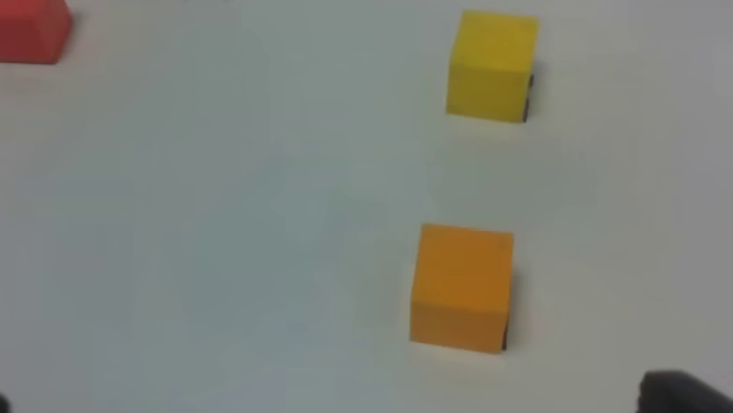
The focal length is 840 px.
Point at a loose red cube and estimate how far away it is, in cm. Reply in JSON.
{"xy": [18, 16], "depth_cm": 45.6}
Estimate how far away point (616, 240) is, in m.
0.395
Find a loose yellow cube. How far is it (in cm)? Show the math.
Position in the image: (491, 66)
Opposite edges: (484, 117), (497, 13)
Size in the image = sqrt((497 - 484)^2 + (117 - 13)^2) = 105 px
Actual size: about 5.3 cm
Depth = focal length * actual size / size in the image = 840 * 5.3 / 105 = 42.4 cm
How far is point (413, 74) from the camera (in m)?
0.473
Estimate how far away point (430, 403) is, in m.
0.353
